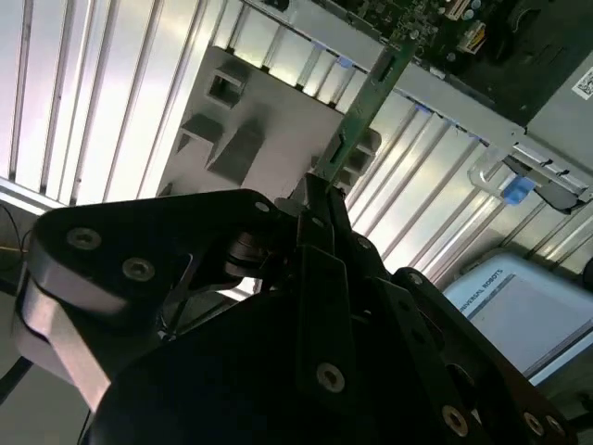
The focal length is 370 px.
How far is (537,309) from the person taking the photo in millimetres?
492

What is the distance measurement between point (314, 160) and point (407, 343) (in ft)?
1.14

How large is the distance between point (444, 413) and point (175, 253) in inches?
2.54

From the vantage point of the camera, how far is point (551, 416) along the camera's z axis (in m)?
0.09

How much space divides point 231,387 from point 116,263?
0.03 metres

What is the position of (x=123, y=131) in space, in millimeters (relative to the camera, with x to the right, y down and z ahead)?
(-201, -103, 427)

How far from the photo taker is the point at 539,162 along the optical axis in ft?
0.78

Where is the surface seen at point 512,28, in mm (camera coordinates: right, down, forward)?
(173, -152, 289)

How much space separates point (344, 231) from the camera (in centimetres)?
13.5

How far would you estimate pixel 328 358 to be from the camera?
69 mm

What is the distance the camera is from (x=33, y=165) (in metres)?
0.46

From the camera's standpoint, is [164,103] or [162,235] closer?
[162,235]

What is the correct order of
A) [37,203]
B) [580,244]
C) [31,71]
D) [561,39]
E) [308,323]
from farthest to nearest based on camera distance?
[37,203] → [580,244] → [31,71] → [561,39] → [308,323]

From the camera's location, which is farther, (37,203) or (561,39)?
(37,203)

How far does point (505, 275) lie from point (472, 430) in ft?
1.46

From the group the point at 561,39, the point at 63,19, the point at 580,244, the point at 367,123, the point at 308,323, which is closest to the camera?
the point at 308,323

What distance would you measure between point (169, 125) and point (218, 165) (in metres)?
0.16

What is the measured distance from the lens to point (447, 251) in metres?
0.48

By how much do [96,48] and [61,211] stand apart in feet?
1.27

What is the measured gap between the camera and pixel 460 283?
0.46 meters

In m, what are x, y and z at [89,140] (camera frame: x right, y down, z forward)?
(-0.246, -0.095, 0.436)

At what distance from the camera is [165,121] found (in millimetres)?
417

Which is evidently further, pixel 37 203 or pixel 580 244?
pixel 37 203
